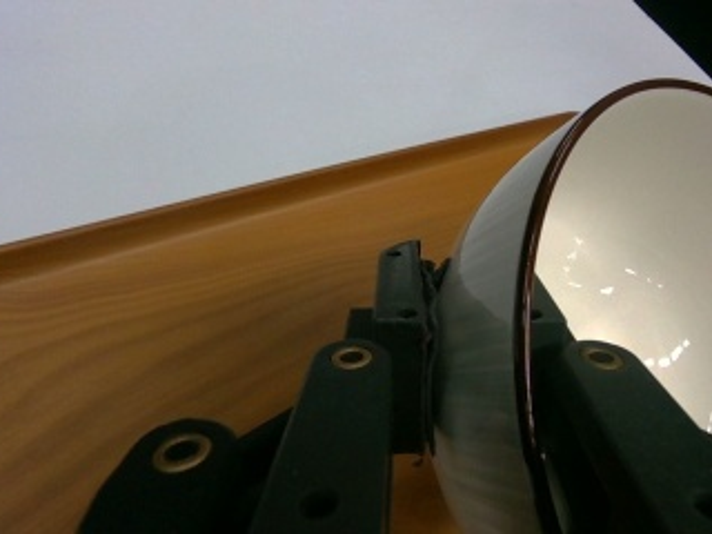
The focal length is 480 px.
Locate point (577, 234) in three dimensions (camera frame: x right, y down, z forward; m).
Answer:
(0.078, -0.011, 0.164)

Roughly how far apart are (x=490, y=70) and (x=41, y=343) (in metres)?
0.299

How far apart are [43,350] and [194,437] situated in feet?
0.408

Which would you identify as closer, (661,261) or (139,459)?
(139,459)

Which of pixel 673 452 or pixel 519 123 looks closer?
pixel 673 452

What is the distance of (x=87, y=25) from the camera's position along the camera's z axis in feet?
0.789

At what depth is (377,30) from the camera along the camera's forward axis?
0.310m

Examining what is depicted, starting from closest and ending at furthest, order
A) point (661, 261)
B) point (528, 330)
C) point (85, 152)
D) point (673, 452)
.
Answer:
point (673, 452) < point (528, 330) < point (661, 261) < point (85, 152)

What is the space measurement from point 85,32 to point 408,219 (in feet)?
0.577

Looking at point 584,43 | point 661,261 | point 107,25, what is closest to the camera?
point 661,261

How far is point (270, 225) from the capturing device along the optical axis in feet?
0.676

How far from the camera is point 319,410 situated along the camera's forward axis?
0.205 feet

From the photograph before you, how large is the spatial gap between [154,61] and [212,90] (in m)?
0.030

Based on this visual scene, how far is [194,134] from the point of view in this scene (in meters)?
0.224

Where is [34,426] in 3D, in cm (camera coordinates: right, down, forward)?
(-9.5, 4.7, 15.1)

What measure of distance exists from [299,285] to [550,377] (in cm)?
13.6

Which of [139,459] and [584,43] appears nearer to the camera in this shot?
[139,459]

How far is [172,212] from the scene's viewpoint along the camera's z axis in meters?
0.188

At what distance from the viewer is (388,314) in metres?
0.086

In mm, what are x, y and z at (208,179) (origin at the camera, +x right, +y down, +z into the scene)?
(-63, -38, 214)

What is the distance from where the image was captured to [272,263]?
0.649ft

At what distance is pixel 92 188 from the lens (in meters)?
0.197

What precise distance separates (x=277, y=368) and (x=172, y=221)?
0.225 feet
